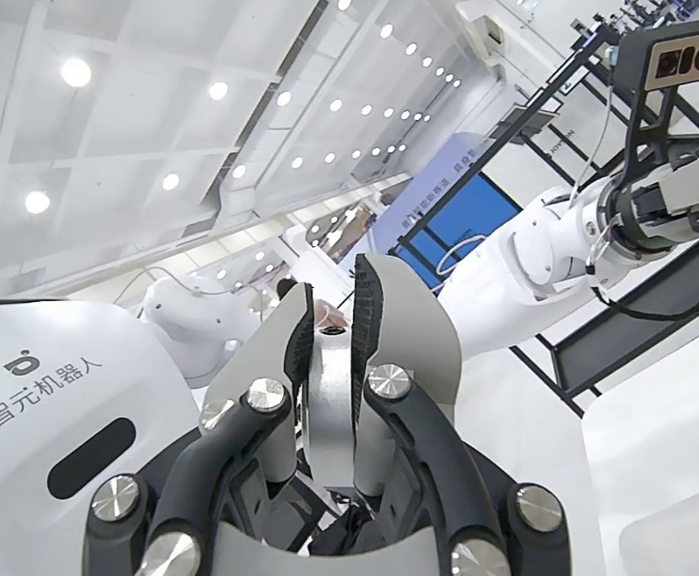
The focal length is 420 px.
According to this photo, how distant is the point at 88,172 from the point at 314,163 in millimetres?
3230

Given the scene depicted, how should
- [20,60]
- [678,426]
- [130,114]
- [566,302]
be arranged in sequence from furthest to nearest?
[130,114] > [20,60] > [678,426] > [566,302]

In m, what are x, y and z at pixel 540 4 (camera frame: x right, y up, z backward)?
(2.248, 3.405, -5.016)

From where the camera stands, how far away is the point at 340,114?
6106mm

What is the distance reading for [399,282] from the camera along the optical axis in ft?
0.36

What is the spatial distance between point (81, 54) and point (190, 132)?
1.46 meters

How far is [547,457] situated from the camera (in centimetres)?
186.3

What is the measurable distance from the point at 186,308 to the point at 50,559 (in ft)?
0.98

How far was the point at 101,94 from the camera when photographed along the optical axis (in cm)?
349.5

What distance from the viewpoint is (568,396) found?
125.1 centimetres

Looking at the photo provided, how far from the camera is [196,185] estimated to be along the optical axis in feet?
17.06

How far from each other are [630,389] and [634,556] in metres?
0.26

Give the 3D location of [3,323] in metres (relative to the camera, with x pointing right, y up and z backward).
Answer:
(-0.275, -0.029, -0.319)

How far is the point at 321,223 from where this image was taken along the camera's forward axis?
620.6cm

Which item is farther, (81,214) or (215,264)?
(215,264)

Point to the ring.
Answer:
(330, 389)

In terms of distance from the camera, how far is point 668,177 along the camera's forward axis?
0.30 m

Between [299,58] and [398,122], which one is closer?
[299,58]
